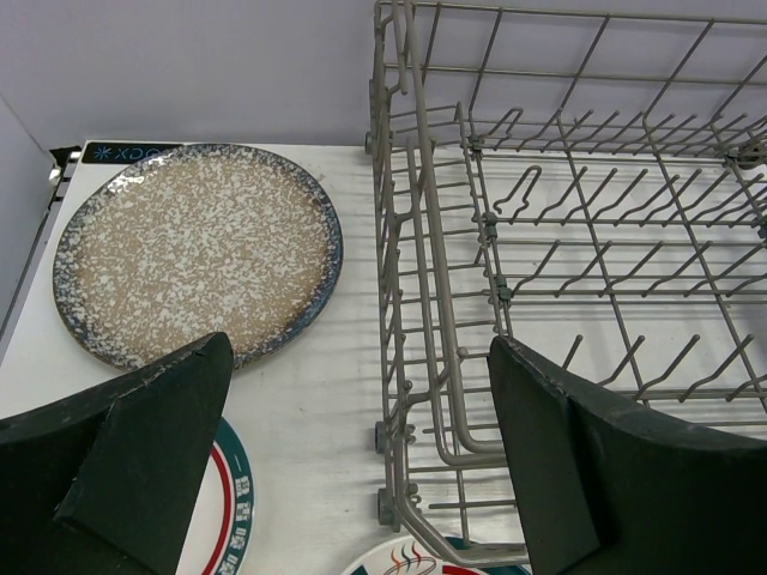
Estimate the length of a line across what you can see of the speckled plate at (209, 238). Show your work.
True span ≈ 27.3 cm
Opposite edges: (55, 257), (341, 254)
Span in pixels = sqrt((341 - 55)^2 + (257 - 254)^2) = 286 px
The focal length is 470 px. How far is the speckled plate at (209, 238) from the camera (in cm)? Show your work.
Depth = focal length * true span / span in pixels = 470 * 27.3 / 286 = 44.9 cm
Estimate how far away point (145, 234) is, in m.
0.476
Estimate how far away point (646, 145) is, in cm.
56.8
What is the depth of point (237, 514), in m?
0.349
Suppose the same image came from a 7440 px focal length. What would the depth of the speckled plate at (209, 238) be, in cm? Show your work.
Depth = focal length * true span / span in pixels = 7440 * 27.3 / 286 = 710.2 cm
